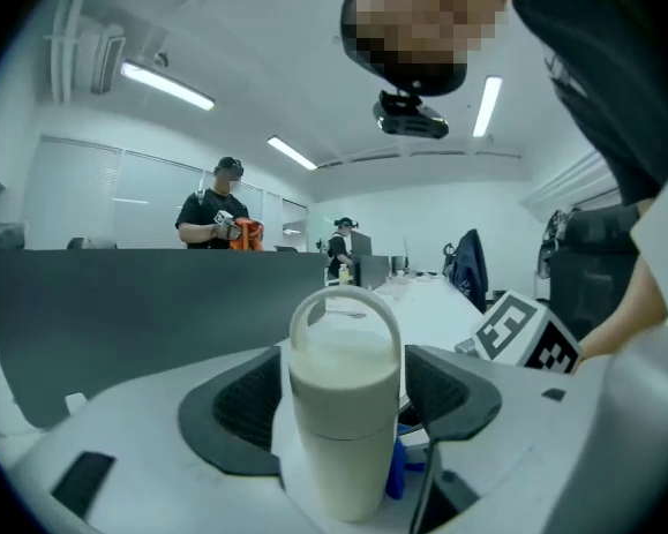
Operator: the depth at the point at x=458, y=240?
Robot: Around 285.1 centimetres
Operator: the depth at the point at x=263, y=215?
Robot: Around 296.7 centimetres
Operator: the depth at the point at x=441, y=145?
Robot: Around 278.3 centimetres
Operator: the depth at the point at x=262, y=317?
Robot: Around 39.4 centimetres
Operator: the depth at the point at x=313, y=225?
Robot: Around 411.5 centimetres
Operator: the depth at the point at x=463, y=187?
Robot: Around 276.3 centimetres
